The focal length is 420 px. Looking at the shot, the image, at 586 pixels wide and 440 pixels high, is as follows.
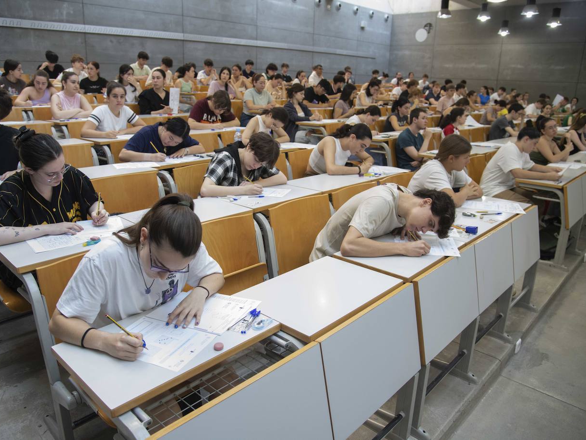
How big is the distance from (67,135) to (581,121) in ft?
21.2

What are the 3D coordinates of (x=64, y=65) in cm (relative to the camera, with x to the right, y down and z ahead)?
(-465, -315, 846)

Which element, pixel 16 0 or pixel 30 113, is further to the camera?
pixel 16 0

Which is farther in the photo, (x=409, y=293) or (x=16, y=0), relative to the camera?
(x=16, y=0)

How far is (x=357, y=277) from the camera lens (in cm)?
170

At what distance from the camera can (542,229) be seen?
432cm

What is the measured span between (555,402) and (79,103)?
5.30 metres

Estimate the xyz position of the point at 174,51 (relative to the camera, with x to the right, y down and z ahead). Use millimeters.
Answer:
(-2868, -4093, 10139)

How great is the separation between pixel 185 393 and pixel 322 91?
7304mm

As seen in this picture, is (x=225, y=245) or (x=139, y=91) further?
(x=139, y=91)

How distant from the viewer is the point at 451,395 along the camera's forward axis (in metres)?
2.16

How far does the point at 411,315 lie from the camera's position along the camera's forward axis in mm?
1628

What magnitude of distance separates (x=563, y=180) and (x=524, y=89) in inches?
438

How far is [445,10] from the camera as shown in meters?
10.4

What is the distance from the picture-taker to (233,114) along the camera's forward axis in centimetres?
547

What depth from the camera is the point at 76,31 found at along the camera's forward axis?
8.47 meters

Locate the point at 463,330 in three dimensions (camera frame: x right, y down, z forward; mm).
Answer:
(889, 578, 2214)

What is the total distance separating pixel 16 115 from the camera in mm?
4645

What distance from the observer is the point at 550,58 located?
12603mm

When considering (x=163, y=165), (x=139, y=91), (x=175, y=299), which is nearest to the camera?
(x=175, y=299)

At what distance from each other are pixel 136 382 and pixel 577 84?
48.4 feet

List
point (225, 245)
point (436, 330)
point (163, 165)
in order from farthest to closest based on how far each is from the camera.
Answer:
point (163, 165) → point (225, 245) → point (436, 330)

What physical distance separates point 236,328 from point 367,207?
3.12 feet
